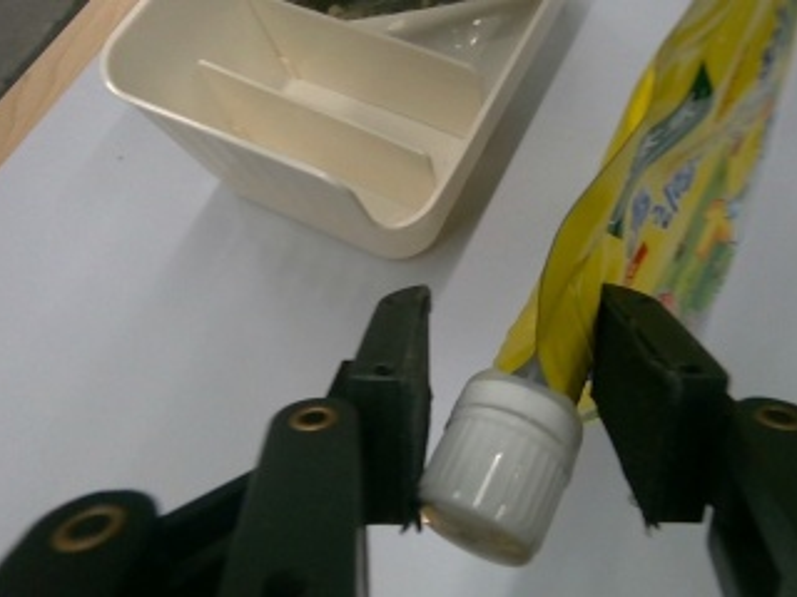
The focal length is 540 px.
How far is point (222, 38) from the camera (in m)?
0.261
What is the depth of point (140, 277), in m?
0.283
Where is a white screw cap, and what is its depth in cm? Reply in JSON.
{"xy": [496, 476], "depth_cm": 7.8}
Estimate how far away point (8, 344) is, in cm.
27.5
